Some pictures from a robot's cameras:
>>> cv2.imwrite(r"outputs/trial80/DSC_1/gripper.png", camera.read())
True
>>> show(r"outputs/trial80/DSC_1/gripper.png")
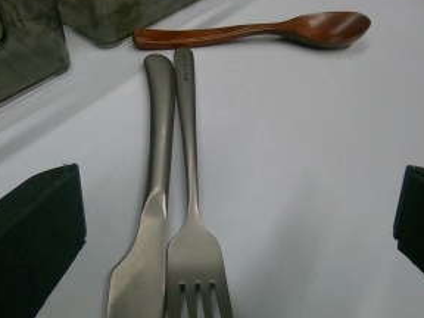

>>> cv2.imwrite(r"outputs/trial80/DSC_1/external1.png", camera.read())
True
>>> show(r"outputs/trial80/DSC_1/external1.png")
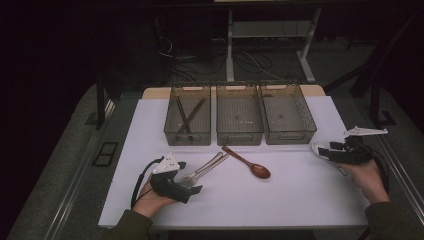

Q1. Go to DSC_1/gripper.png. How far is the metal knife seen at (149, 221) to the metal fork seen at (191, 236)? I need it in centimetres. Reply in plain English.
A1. Around 2.0 cm, point to point.

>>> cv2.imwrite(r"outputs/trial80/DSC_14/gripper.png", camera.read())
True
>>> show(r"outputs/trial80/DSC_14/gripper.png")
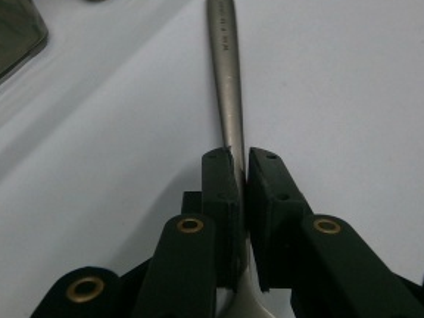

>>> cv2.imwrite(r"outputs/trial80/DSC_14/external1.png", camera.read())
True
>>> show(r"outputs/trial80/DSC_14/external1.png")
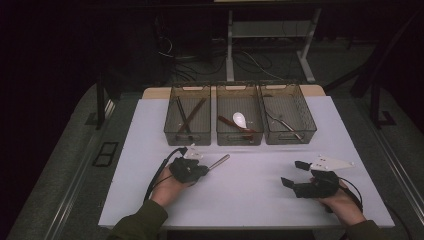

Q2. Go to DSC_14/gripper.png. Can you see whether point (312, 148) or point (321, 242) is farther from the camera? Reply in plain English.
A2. My answer is point (312, 148).

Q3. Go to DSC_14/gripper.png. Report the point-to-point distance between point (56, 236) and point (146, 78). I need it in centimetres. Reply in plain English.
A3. 6.8 cm or so.

